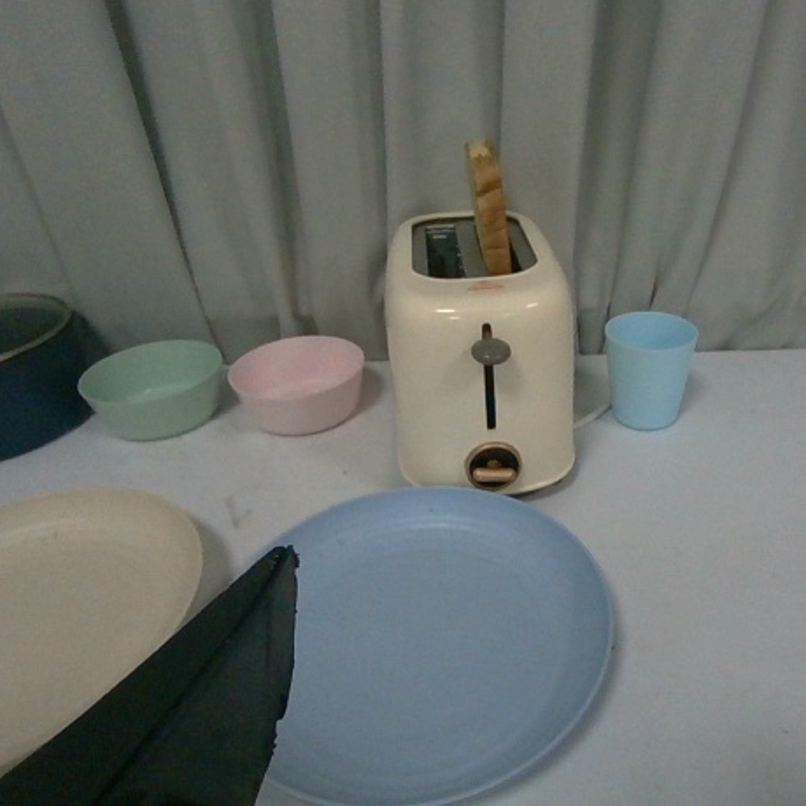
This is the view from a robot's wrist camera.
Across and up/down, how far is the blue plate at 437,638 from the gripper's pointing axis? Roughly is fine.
Go 0.04 m left and 0.26 m down.

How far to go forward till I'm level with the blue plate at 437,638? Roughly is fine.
0.20 m along the approach axis.

